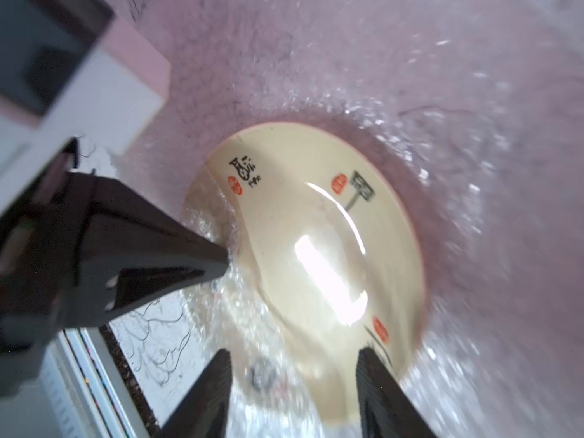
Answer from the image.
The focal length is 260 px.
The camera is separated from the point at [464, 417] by 4.9 in.
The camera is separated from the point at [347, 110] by 5.3 in.
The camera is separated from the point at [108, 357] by 10.7 in.
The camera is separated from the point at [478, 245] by 4.5 in.
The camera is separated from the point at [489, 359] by 4.6 in.
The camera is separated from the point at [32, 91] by 2.6 in.
